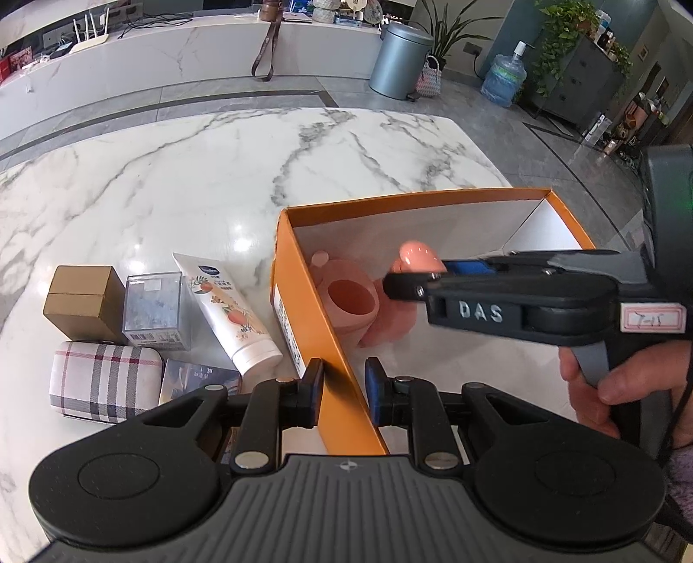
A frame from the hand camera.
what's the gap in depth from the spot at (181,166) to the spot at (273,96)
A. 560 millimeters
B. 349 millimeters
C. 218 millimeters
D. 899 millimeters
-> D
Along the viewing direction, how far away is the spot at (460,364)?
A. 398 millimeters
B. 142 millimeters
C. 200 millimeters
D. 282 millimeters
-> D
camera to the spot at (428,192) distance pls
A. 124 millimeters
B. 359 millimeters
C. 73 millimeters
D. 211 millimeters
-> D
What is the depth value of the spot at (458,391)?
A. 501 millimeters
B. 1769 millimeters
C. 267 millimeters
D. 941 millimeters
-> C
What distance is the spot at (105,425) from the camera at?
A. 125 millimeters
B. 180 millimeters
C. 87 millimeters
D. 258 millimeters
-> B
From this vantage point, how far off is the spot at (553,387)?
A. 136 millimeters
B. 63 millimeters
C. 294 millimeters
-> C
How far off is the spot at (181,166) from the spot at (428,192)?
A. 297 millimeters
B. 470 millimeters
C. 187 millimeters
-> A
